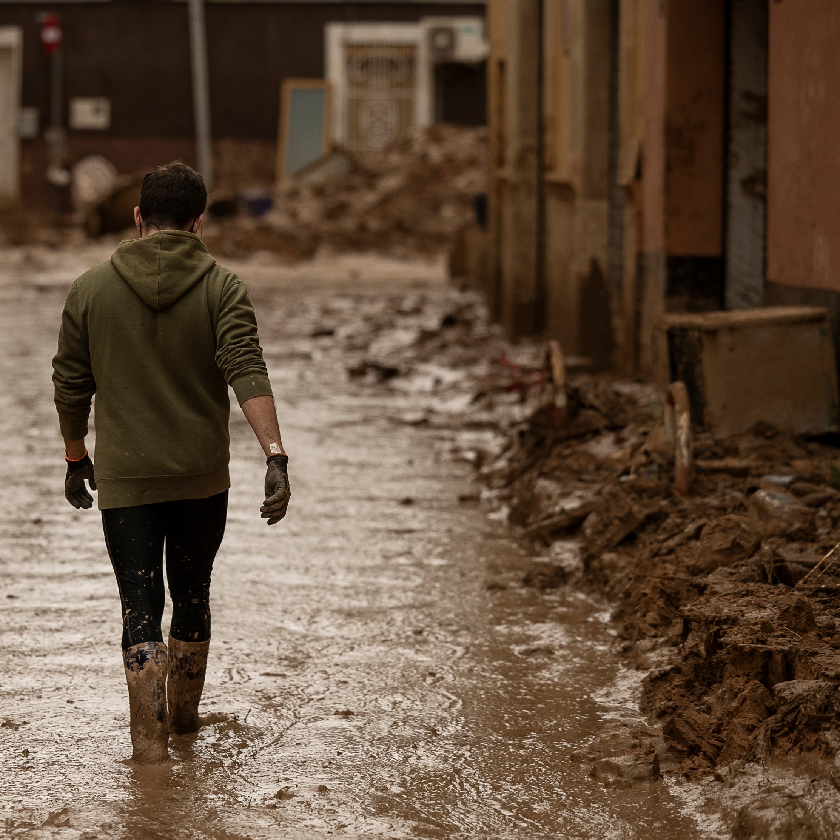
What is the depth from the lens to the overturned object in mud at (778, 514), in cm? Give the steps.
Edges: (750, 511), (814, 511)
Real size across the view ≈ 23.5 cm
Apparent size = 814 - 750 = 64 px
Focal length ≈ 3280 px
Distance from the camera = focal length × real size / apparent size = 3280 × 23.5 / 64 = 1204.4 cm
